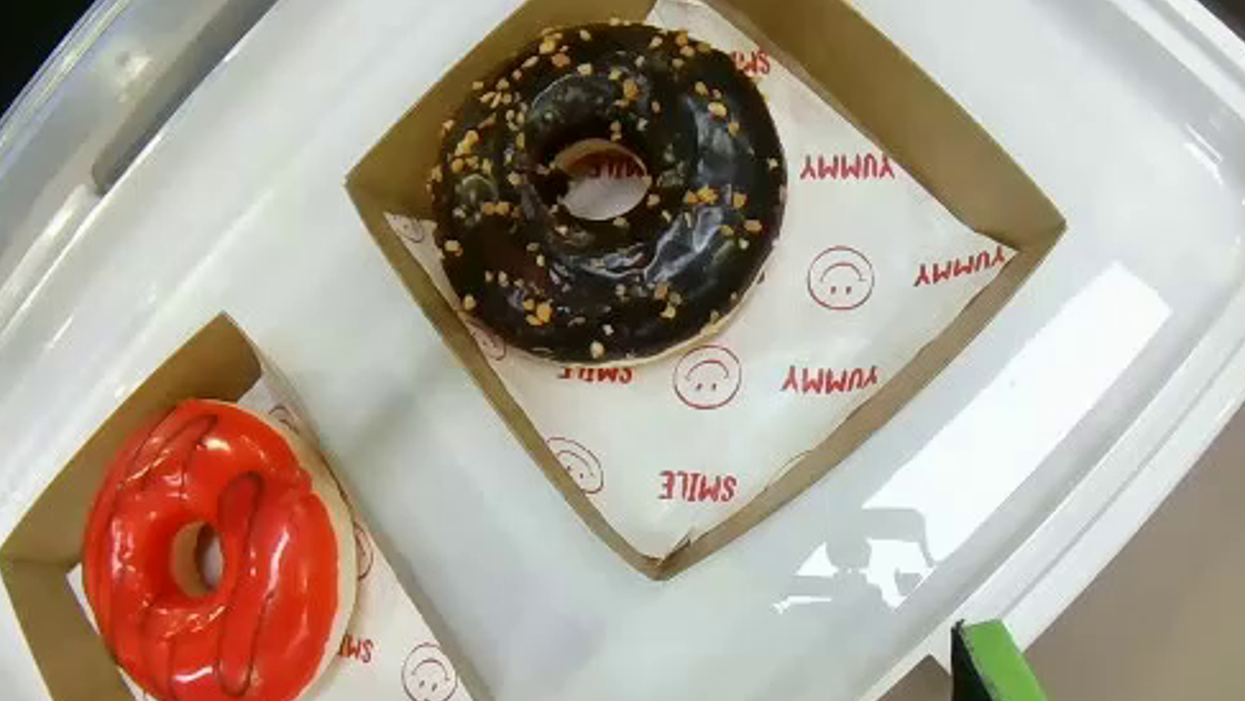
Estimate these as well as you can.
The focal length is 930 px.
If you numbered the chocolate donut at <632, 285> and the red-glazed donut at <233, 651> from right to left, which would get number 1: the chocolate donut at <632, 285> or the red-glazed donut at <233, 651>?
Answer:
the chocolate donut
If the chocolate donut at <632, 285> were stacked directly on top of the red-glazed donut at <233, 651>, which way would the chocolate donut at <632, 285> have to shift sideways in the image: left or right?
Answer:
left
